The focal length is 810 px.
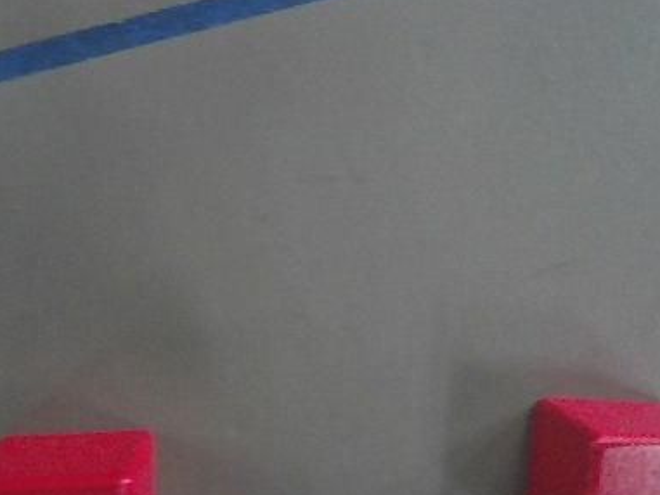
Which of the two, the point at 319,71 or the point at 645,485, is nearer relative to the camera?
the point at 645,485

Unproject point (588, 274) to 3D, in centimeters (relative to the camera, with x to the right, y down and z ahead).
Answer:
(9.1, 0.9, 28.3)

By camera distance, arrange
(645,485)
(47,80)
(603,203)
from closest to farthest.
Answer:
(645,485)
(47,80)
(603,203)

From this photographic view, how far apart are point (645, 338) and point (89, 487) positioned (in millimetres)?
192

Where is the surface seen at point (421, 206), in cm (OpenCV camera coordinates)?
(3.2, -1.4, 27.7)

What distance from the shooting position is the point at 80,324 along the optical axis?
0.874 ft

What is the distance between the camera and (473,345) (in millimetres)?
280

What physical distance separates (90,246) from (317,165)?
0.262 feet

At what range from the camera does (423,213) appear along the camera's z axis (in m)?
0.277

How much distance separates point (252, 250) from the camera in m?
0.272

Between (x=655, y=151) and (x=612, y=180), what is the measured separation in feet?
0.063

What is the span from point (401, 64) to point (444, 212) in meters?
0.053

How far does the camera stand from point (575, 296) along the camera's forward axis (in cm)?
28.3

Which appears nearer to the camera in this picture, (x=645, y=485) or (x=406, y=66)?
(x=645, y=485)

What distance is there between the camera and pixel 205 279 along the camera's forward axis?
27.0cm

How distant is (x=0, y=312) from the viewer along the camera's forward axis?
264 mm

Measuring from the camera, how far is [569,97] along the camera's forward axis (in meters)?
0.281

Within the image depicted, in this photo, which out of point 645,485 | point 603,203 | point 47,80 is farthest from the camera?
point 603,203

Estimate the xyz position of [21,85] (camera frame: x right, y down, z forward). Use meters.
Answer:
(-0.101, -0.053, 0.262)

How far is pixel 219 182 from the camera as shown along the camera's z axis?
270mm

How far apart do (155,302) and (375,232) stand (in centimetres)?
7.7

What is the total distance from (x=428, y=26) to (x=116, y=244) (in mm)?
129
